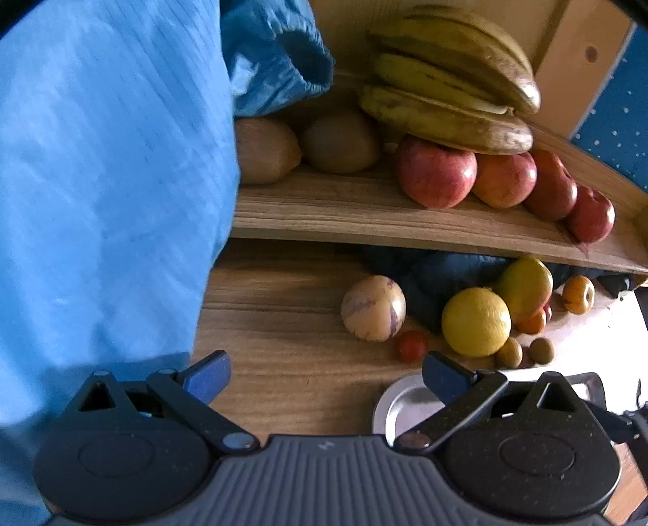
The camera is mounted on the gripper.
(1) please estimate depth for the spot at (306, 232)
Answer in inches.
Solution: ~7.9 inches
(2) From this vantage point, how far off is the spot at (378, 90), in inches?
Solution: ~6.9 inches
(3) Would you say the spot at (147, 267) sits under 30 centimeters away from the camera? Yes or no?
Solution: yes
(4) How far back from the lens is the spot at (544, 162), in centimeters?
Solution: ~21.1 centimeters
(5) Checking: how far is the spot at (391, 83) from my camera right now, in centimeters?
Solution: ~17.5 centimeters
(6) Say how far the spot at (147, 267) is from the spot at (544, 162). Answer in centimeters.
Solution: ~32.5 centimeters
